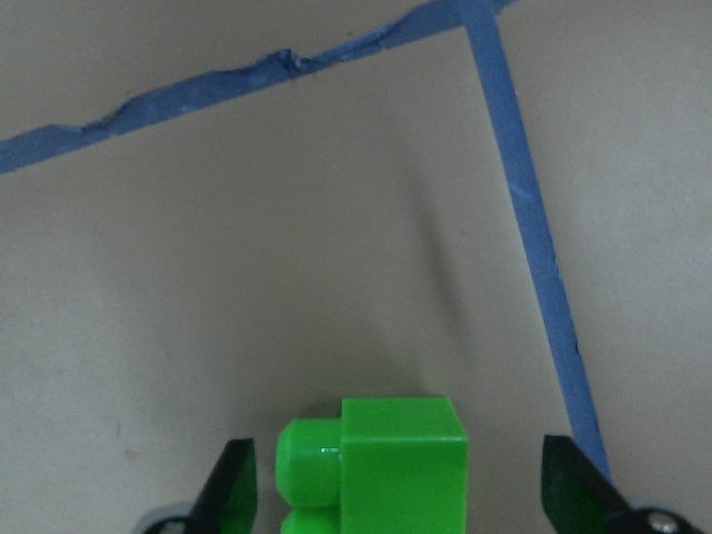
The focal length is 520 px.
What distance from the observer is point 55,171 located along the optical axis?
168 millimetres

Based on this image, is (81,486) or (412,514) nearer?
(412,514)

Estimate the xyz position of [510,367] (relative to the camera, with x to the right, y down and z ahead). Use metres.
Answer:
(0.054, 0.036, 0.183)

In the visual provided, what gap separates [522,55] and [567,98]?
0.021 m

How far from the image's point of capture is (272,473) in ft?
0.613

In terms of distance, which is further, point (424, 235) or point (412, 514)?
point (424, 235)

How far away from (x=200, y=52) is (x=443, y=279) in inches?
4.25

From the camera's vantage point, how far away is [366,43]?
0.540 ft

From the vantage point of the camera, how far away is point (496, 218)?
175 millimetres

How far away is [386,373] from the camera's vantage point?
182 mm

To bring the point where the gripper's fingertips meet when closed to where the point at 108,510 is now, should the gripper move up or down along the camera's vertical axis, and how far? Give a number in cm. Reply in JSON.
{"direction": "down", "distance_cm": 3.1}

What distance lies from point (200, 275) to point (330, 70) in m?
0.080

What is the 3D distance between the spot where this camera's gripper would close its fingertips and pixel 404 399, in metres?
0.023

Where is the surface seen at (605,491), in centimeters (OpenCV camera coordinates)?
(5.5, 5.0, 11.5)

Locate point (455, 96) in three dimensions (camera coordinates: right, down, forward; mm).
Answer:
(32, -55, 168)

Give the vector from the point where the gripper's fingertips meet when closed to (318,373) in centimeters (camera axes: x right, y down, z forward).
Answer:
(-2.6, -2.0, 2.1)

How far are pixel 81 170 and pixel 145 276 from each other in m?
0.040

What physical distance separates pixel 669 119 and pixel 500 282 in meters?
0.077

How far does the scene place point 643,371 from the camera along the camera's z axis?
18.5 cm

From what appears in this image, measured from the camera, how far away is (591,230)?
0.578 feet

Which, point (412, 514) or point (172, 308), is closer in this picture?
point (412, 514)

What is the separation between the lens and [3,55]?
162 mm

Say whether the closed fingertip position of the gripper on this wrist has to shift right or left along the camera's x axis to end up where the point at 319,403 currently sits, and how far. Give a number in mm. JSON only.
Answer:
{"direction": "left", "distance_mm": 25}

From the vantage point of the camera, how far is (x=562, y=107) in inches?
6.67
